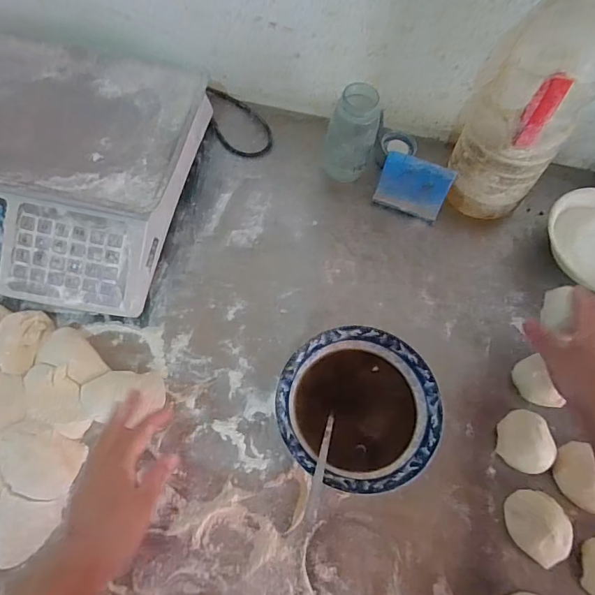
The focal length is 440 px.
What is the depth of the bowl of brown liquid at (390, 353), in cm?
49.7
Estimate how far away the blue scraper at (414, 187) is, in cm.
62.8
